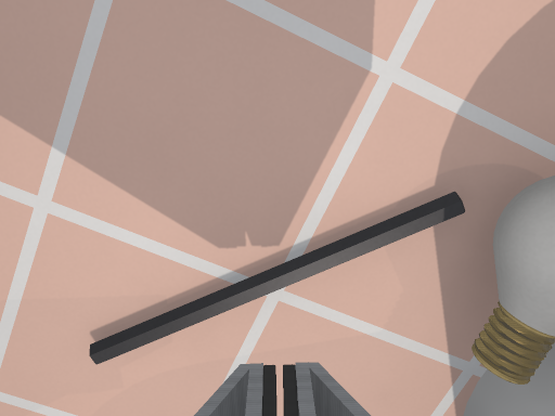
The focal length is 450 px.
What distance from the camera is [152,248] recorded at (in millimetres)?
95

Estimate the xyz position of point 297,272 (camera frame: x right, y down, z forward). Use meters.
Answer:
(0.004, 0.013, 0.093)

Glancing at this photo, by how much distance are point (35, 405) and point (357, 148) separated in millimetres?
96

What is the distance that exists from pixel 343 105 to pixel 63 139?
54 mm

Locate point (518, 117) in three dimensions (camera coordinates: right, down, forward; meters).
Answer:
(0.047, -0.017, 0.088)

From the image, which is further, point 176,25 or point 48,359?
point 48,359

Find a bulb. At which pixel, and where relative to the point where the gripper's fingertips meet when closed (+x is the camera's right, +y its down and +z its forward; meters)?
(523, 286), offset (0.042, -0.016, 0.006)

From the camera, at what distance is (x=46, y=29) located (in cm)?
8.0

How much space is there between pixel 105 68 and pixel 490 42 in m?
0.070

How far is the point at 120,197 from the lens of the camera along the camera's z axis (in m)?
0.091

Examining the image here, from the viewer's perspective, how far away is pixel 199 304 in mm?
96

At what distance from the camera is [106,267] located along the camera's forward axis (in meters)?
0.096

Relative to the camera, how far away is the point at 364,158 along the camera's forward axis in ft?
0.294

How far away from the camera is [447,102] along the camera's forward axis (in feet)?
0.283

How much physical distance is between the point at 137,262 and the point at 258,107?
1.63 inches

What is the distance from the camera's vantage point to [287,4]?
79mm
